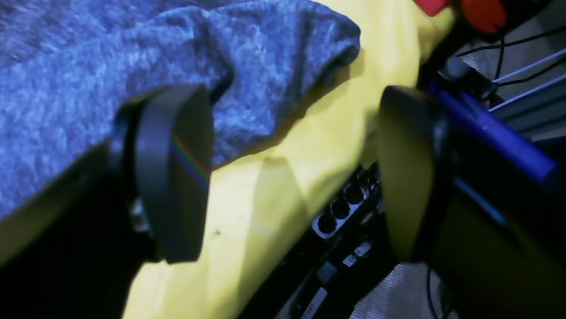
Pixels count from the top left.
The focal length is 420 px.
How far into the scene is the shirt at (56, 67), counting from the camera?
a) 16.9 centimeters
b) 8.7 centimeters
a) 16.9 centimeters
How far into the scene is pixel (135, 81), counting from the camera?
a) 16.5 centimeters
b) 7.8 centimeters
a) 16.5 centimeters
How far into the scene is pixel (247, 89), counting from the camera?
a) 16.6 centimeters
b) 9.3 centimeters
a) 16.6 centimeters
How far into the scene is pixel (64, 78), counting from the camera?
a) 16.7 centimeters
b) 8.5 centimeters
a) 16.7 centimeters
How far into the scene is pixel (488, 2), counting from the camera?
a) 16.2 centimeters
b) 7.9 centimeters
a) 16.2 centimeters
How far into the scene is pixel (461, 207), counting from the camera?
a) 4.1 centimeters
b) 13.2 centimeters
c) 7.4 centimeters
c) 7.4 centimeters
